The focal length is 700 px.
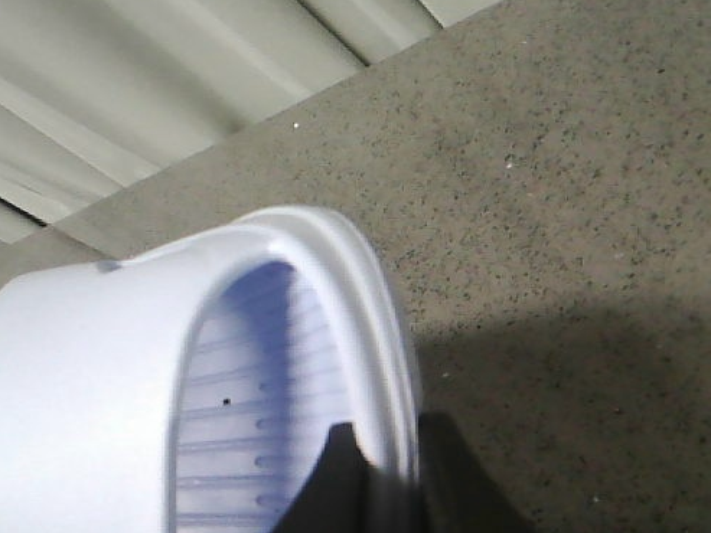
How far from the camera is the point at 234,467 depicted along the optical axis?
0.497 feet

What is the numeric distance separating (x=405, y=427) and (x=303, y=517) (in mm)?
24

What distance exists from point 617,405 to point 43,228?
0.87 meters

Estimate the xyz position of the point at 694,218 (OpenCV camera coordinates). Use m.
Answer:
(0.131, -0.019, 0.269)

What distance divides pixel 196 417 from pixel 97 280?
0.118ft

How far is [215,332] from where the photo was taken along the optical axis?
0.15 metres

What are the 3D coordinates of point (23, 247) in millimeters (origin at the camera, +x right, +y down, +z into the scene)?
(-444, -26, 981)

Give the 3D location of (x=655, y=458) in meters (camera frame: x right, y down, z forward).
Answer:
(0.100, 0.064, 0.232)

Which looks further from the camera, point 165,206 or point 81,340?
point 165,206

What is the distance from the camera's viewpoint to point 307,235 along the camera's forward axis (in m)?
0.12

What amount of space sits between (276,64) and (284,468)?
1.529 feet

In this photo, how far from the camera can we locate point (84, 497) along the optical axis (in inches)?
4.67

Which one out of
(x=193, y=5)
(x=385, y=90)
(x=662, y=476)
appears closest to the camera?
(x=662, y=476)

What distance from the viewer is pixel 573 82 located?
14.19 inches

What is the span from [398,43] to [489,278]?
0.800ft

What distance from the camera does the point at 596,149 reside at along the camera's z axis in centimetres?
32.5

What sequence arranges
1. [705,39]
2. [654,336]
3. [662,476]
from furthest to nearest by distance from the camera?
1. [705,39]
2. [654,336]
3. [662,476]

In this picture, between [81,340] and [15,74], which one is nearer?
[81,340]

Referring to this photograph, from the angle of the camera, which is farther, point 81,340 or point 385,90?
point 385,90

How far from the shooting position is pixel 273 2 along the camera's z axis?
509mm

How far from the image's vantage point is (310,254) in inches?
4.68

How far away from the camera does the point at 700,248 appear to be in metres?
0.26

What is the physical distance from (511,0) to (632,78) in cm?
13.8
